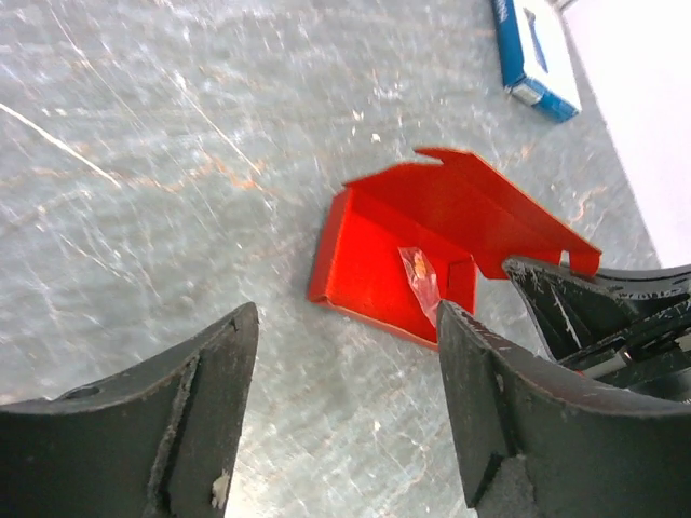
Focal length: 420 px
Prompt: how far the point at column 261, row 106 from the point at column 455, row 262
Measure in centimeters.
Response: 19.2 centimeters.

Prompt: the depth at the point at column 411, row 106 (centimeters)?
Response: 41.1 centimeters.

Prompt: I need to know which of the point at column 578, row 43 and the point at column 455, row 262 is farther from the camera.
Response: The point at column 578, row 43.

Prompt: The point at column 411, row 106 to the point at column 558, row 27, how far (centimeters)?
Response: 35.7 centimeters.

